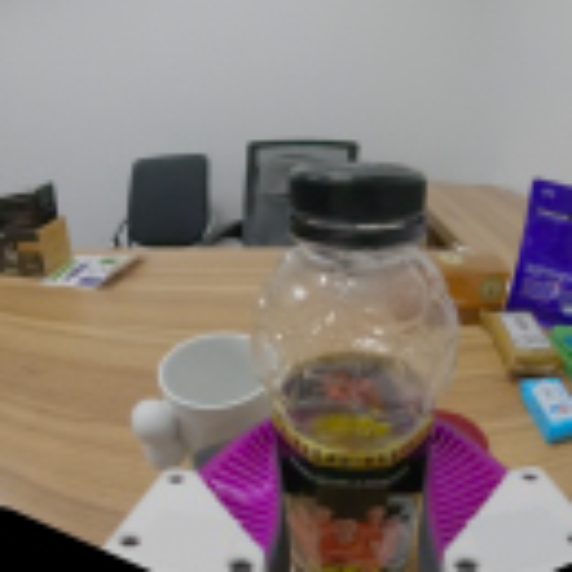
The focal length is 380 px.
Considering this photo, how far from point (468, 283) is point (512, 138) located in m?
1.19

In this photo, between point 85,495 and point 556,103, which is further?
point 556,103

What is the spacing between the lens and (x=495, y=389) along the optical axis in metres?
0.35

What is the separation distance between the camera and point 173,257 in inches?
28.16

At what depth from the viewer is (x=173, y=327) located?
0.49 meters

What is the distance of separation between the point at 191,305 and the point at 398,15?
1.59 m

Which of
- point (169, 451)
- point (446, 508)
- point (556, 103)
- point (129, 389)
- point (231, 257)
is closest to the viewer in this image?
point (446, 508)

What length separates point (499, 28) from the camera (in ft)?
3.90

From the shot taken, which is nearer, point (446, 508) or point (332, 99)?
point (446, 508)

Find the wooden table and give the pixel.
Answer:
(15, 398)

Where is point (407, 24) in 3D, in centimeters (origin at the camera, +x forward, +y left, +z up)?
(136.4, -48.9, 117.5)

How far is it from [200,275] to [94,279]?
0.663 feet

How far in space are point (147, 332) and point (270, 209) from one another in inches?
34.72

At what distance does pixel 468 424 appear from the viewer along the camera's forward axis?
0.977 ft

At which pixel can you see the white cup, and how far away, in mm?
[213,385], 311 mm

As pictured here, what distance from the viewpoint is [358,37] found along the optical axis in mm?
1417

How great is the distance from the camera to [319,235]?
9.0cm

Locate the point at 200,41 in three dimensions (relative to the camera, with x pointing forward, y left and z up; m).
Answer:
(1.478, 0.446, 1.100)

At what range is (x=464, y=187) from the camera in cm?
134.3
